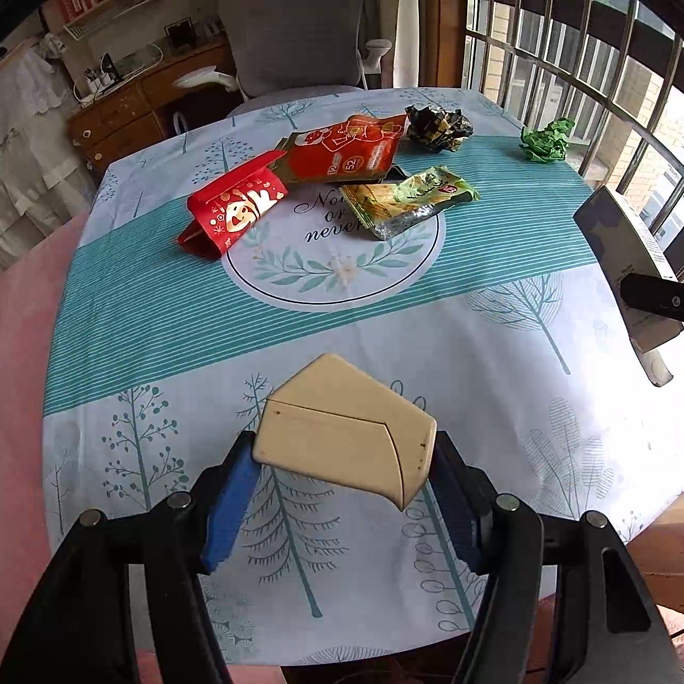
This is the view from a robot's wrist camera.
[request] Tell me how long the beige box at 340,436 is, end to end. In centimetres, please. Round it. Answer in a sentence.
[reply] End to end, the beige box at 340,436 spans about 6 centimetres.
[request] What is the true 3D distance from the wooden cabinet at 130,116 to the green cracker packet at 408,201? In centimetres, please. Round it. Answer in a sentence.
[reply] The wooden cabinet at 130,116 and the green cracker packet at 408,201 are 127 centimetres apart.
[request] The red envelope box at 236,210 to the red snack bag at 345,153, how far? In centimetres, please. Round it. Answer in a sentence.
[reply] A straight line from the red envelope box at 236,210 to the red snack bag at 345,153 would be 11 centimetres long.
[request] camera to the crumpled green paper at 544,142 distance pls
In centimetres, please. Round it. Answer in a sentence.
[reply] In this image, the depth of the crumpled green paper at 544,142 is roughly 26 centimetres.
